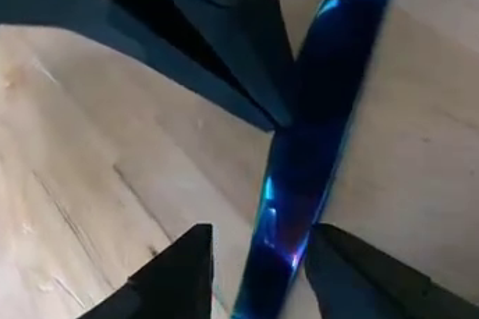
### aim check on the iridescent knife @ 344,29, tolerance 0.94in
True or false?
false

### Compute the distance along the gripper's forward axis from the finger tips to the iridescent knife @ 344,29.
Roughly 0.014m ahead of the tips.

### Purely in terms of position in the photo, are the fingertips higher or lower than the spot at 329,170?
In the photo, the fingertips appear lower than the spot at 329,170.

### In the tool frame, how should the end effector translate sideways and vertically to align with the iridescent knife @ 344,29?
The gripper should go 0.019m to the right and 0.049m up.

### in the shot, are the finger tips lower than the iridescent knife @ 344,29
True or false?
True.

